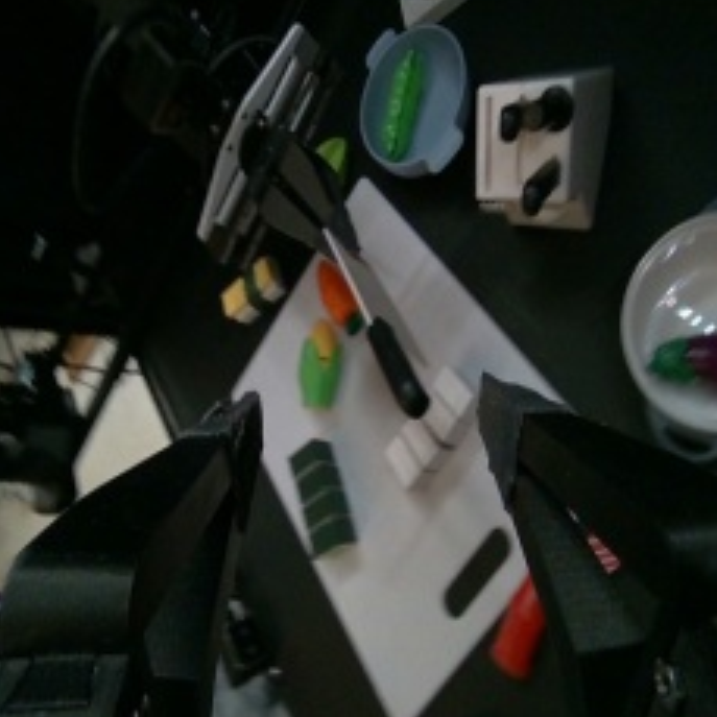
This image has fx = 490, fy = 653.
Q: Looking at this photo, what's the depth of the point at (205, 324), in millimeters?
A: 731 millimeters.
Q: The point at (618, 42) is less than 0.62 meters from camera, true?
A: Yes.
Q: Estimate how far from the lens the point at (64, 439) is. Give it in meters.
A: 0.834 meters.
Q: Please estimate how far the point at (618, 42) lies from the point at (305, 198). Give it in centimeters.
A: 33.6 centimeters.
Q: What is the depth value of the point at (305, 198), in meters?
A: 0.388 meters.
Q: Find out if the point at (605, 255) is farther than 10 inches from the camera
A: Yes.
